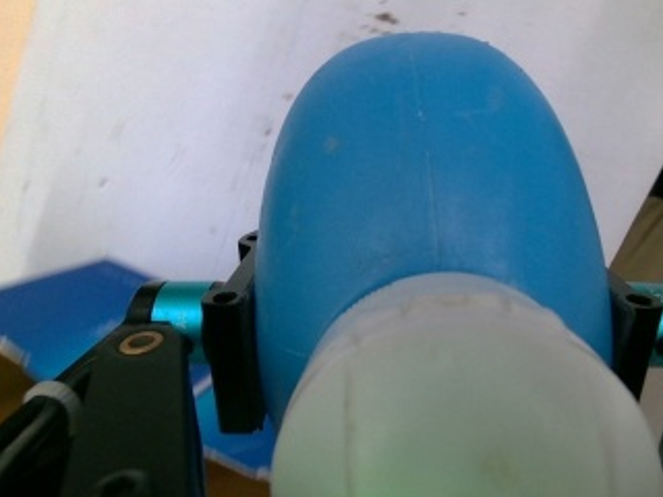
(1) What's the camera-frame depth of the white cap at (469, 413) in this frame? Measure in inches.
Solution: 2.2 in
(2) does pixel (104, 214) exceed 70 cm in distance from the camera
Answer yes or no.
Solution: No
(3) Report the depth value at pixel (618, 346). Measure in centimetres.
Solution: 9.0 cm
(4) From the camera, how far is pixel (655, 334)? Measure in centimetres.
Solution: 8.7 cm
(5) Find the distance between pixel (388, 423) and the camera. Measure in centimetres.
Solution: 5.6 cm
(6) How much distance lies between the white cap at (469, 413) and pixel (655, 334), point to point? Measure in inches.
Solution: 2.3 in
